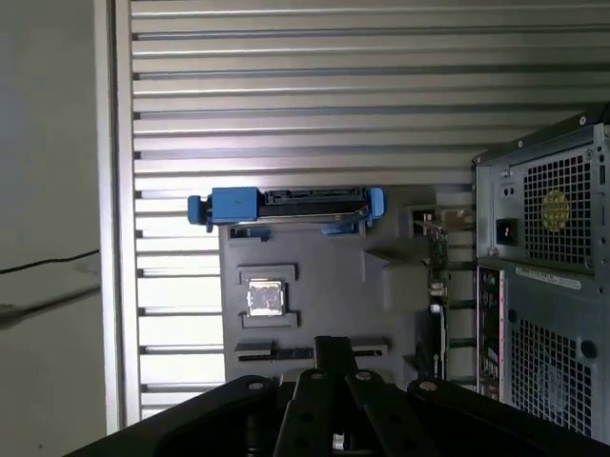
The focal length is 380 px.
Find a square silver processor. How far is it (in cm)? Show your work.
Location: (265, 294)
Edge pixels: (247, 298), (284, 298)
Size in pixels = 284 - 247 = 37 px
True size ≈ 3.6 cm
Depth = focal length × true size / size in pixels = 380 × 3.6 / 37 = 37.0 cm
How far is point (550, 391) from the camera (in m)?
0.263
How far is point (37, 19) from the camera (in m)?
1.180
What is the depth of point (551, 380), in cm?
26.3
